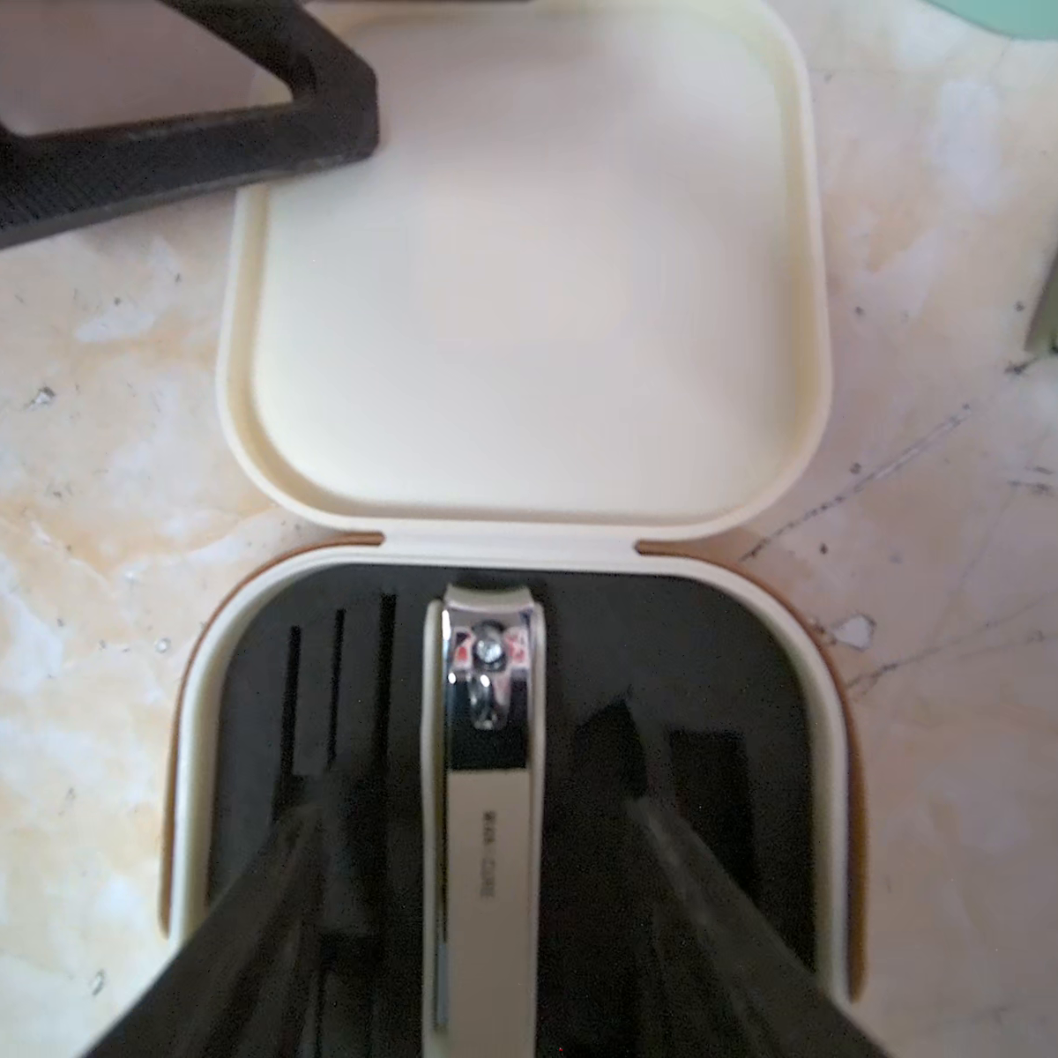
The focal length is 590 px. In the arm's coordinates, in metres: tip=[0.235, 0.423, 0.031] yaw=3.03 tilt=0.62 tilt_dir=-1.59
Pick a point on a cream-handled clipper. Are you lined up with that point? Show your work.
Cream-handled clipper: at (484, 670)
Going straight down, the gripper lands at: (464, 862)
Offset right in the image ≈ 0.003 m
Offset up in the image ≈ 0.028 m
Image right, in the arm's axes = (cos(yaw), sin(yaw)) = (cos(3.03), sin(3.03)) = (-0.994, 0.111)
Image up, in the arm's axes = (-sin(yaw), cos(yaw)) = (-0.111, -0.994)
Move = offset right × image right + offset up × image up = 0.003 × (-0.994, 0.111) + 0.028 × (-0.111, -0.994) = (-0.006, -0.027) m
Target = tip + move = (0.235, 0.423) + (-0.006, -0.027) = (0.229, 0.396) m
Distance to move = √((-0.006)² + (-0.027)²) = 0.028 m
Lined up (within 0.02 m)? 0.028 ≥ 0.02, so no
